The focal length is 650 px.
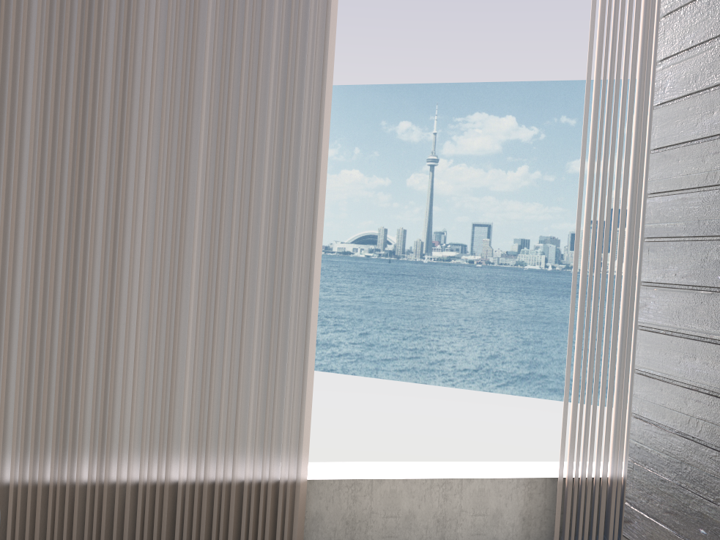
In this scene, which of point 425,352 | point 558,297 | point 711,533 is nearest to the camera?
point 711,533

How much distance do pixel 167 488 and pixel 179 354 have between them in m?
0.42

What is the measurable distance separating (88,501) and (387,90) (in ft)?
105

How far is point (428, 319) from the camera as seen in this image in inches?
1249

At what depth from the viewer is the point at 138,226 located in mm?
2026

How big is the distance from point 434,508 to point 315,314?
0.83 meters

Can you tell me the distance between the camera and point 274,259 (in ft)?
7.00

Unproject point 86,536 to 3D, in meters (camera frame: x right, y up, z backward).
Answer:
(-0.85, -0.82, -2.01)

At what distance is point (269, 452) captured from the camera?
2.15 metres

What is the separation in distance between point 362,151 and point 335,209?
10.7 feet

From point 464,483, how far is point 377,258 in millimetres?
30198

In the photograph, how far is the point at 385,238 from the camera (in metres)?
32.4

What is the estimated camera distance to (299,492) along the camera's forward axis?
7.02 ft

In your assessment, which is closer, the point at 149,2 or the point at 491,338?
the point at 149,2

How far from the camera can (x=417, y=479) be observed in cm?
231

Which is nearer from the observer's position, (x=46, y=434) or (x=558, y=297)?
(x=46, y=434)

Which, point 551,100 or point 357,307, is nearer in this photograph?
point 551,100

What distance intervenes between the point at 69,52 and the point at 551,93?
30.6 m

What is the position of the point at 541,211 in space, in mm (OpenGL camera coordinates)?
(8417, 2716, -30103)

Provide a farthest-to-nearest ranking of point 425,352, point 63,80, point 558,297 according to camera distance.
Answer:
point 425,352 > point 558,297 > point 63,80

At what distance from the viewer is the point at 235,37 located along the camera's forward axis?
2052mm

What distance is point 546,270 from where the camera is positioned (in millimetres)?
30043

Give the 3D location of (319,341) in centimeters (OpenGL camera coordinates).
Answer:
(-207, -366, -3346)
